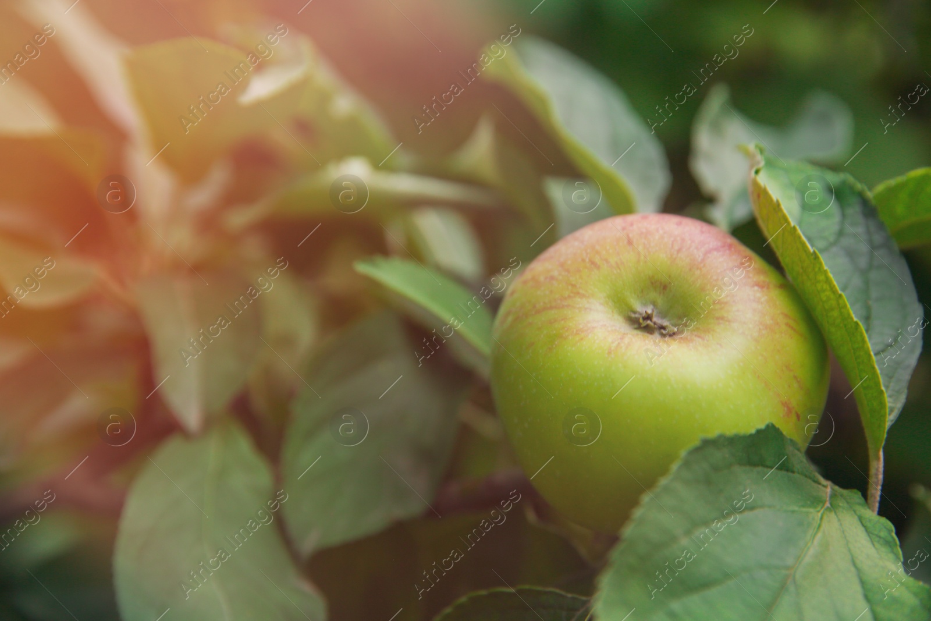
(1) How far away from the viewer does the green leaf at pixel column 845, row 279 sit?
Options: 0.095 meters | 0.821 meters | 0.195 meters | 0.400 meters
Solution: 0.195 meters
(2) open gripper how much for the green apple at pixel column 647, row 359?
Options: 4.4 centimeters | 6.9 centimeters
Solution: 6.9 centimeters
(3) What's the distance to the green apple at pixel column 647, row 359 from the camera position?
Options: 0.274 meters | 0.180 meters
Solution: 0.180 meters
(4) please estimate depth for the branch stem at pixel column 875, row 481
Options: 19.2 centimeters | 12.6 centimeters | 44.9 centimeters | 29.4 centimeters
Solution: 19.2 centimeters
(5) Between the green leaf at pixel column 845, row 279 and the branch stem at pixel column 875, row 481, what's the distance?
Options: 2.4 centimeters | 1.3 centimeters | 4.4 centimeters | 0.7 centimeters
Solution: 4.4 centimeters
